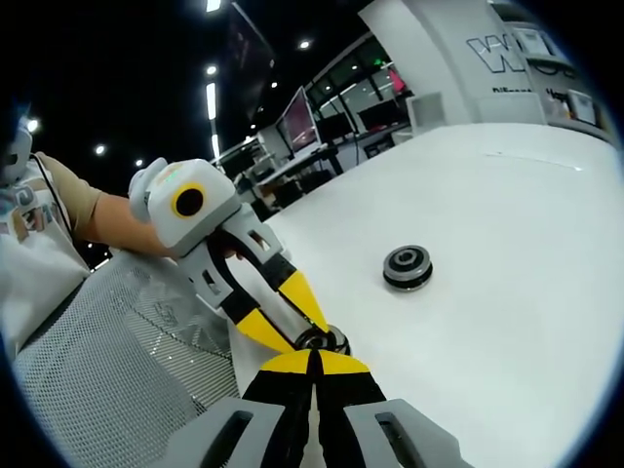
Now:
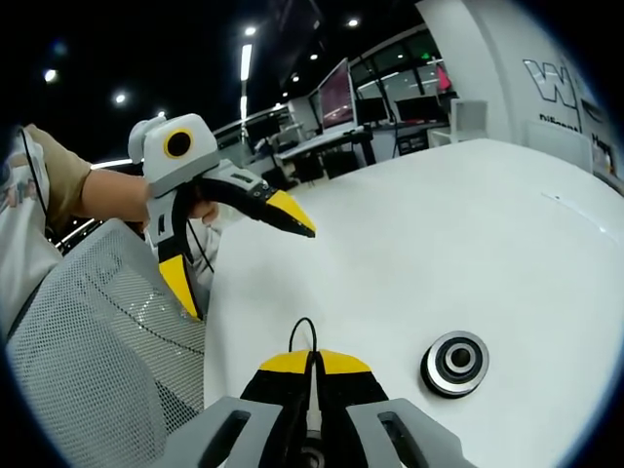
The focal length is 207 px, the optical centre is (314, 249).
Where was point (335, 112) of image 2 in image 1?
[302, 135]
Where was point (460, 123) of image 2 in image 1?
[420, 119]
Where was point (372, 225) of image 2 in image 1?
[343, 214]
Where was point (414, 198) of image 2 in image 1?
[374, 189]
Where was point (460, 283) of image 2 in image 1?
[409, 228]
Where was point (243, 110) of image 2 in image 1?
[215, 149]
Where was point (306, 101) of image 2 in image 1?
[274, 130]
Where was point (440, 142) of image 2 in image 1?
[403, 140]
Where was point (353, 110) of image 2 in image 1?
[315, 131]
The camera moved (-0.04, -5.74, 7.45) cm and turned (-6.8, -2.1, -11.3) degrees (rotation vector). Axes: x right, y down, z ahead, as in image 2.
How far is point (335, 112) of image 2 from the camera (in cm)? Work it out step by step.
In image 1: (302, 135)
Lens distortion: too large to triangulate
Depth ≈ 58.0 cm
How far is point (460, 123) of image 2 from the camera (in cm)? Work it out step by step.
In image 1: (420, 119)
Lens distortion: too large to triangulate
Depth ≈ 104.8 cm
